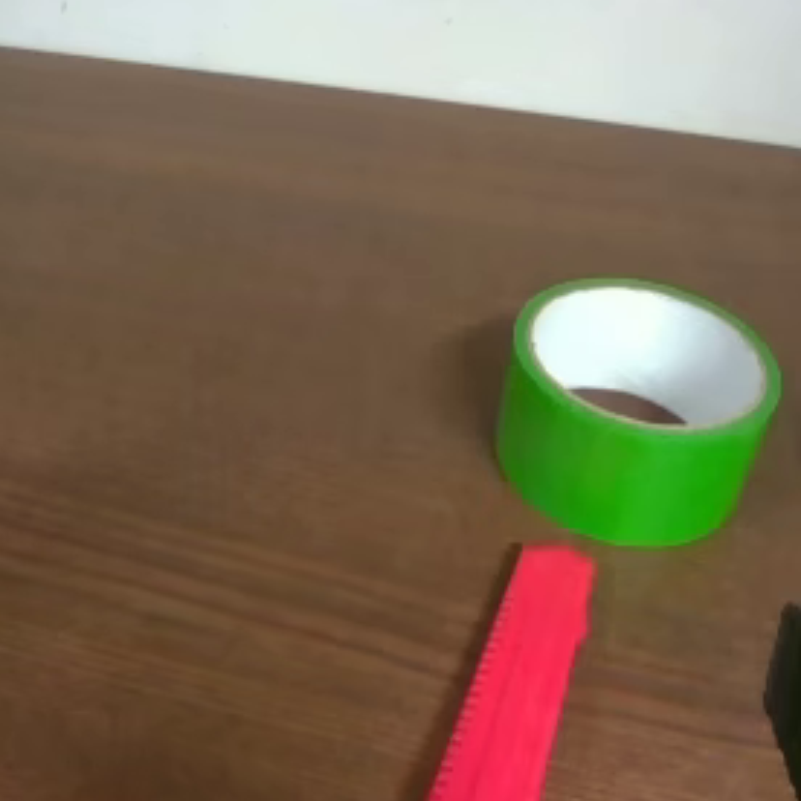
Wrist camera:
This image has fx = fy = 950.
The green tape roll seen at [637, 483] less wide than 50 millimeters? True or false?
false
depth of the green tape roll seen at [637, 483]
Somewhere near 30.2 centimeters.
